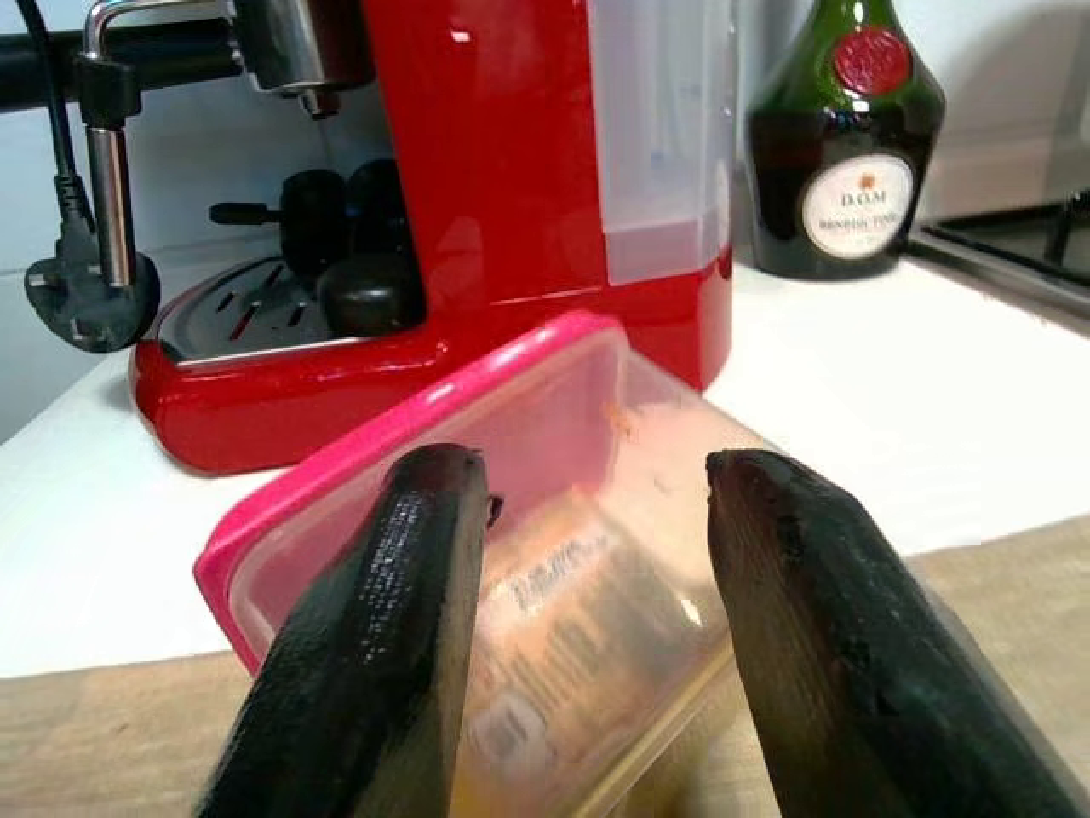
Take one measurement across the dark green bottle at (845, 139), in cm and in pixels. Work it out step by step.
Real size ≈ 9.7 cm
Endpoints: (745, 139), (935, 139)
Size in the image = 935 - 745 = 190 px
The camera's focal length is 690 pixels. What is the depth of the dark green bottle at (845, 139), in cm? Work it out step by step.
Distance = focal length · real size / size in the image = 690 · 9.7 / 190 = 35.2 cm
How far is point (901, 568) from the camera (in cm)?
6.7
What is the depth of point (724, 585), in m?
0.099
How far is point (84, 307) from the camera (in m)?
0.278
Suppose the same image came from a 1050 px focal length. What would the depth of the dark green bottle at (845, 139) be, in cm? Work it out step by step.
Distance = focal length · real size / size in the image = 1050 · 9.7 / 190 = 53.6 cm
